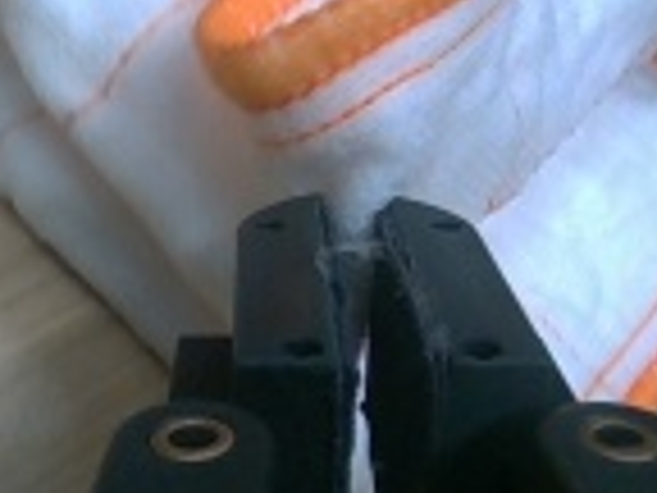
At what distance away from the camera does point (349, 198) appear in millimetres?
101

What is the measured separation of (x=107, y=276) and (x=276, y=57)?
51 millimetres

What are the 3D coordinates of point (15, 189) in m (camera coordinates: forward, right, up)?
(0.132, -0.043, 0.008)

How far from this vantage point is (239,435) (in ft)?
0.23

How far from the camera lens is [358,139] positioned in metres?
0.10

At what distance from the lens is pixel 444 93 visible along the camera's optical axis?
106mm

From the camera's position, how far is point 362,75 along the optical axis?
0.316 ft

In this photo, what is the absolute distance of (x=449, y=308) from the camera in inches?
3.34

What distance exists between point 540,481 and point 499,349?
0.01 meters

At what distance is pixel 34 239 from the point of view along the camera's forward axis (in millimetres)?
134

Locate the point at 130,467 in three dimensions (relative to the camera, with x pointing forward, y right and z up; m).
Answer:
(0.065, -0.013, -0.015)

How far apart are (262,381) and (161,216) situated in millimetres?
36

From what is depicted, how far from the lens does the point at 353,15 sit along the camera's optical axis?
0.09 meters

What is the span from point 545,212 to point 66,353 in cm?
8.3

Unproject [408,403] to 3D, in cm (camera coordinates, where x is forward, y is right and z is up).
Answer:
(8.4, 0.6, -1.3)

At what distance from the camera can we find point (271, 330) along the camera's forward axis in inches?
3.18
